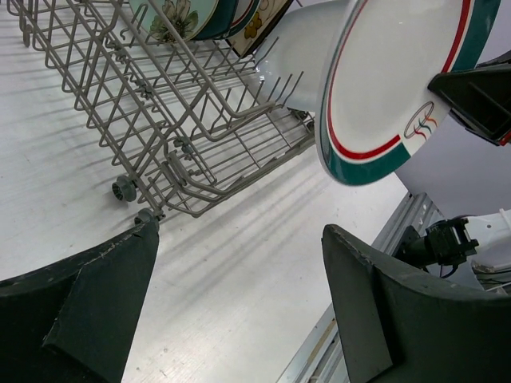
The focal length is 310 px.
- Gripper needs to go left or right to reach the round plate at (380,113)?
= right
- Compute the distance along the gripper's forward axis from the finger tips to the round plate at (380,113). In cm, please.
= 15
